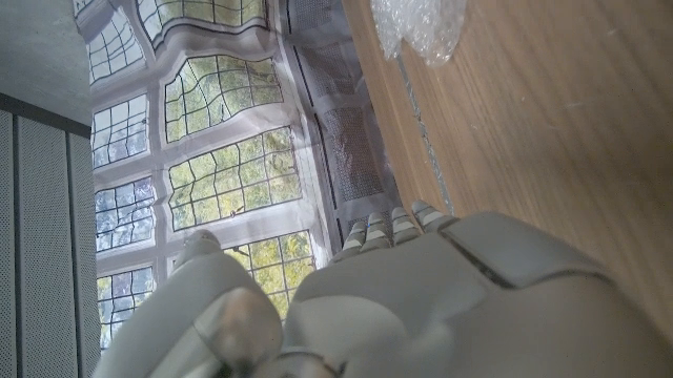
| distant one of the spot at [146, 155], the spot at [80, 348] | spot at [80, 348] |
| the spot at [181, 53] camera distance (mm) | 588 |
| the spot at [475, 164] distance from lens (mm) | 203 |
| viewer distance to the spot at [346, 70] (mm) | 605 |
